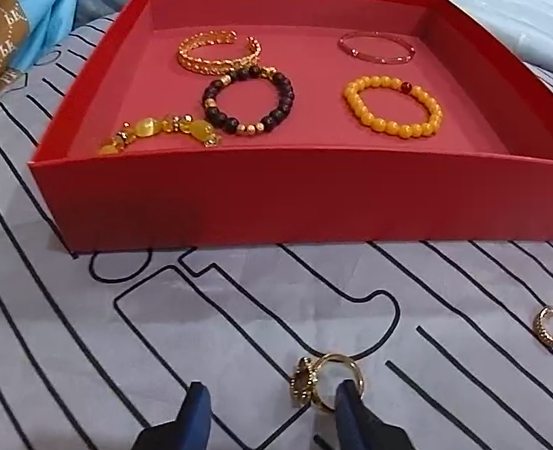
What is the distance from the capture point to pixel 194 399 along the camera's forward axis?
10.2cm

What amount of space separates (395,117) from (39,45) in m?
0.32

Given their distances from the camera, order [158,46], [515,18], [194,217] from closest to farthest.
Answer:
[194,217] < [158,46] < [515,18]

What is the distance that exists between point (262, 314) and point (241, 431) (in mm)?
43

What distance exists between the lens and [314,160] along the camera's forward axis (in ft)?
0.43

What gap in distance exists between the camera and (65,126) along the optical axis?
152 millimetres

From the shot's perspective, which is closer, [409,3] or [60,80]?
[60,80]

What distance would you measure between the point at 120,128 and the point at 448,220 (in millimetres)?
172

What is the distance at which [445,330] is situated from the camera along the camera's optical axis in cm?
14.5

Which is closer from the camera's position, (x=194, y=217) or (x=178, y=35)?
(x=194, y=217)

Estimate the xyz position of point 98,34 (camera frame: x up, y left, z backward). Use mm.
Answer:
(171, 151, -316)

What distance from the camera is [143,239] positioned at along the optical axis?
0.16 m

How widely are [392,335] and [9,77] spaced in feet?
1.11

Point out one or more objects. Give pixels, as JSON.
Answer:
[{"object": "small gold ring", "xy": [328, 382]}]

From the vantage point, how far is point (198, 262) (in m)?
0.16

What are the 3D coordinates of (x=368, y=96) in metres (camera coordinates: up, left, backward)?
(0.081, -0.057, -0.250)

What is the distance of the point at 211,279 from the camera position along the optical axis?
15.5 cm

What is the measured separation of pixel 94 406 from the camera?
0.12 metres
